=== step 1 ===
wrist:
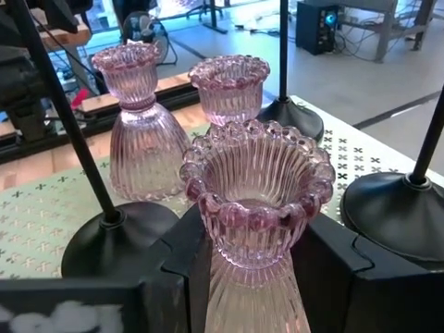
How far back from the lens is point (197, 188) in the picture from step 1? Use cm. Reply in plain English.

Estimated at 8.0 cm.

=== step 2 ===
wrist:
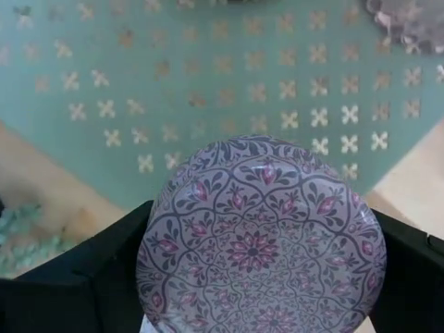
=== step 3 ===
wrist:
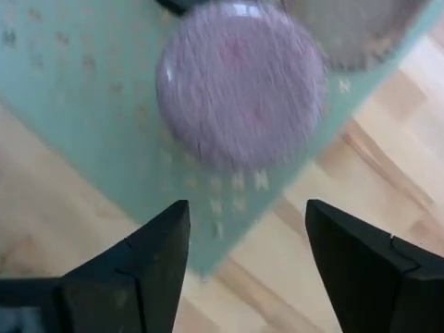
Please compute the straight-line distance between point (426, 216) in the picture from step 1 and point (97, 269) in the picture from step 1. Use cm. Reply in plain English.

My estimate is 16.8 cm.

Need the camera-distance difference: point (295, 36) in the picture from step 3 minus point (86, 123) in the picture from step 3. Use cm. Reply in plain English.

-3.5 cm.

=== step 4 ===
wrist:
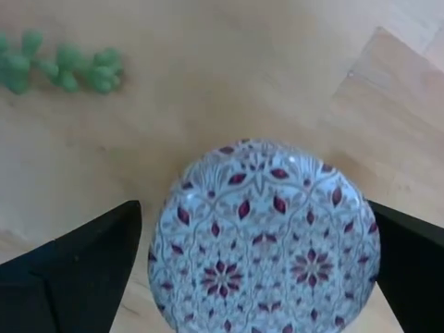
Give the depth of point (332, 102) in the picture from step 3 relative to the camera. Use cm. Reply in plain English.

Close to 14.8 cm.

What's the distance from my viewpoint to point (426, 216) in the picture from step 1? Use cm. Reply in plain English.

Approximately 15.1 cm.

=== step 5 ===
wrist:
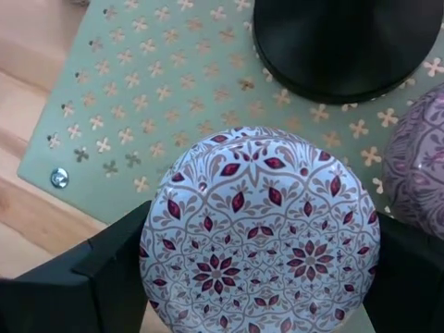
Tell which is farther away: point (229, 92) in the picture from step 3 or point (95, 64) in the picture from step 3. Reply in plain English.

It would be point (95, 64) in the picture from step 3.

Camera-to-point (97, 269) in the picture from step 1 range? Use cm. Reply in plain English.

Approximately 14.9 cm.

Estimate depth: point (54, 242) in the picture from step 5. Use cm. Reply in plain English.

The camera is 28.9 cm from point (54, 242) in the picture from step 5.

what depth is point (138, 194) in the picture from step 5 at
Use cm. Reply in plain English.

Approximately 12.9 cm.

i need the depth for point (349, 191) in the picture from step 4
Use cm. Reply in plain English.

Somewhere near 7.2 cm.

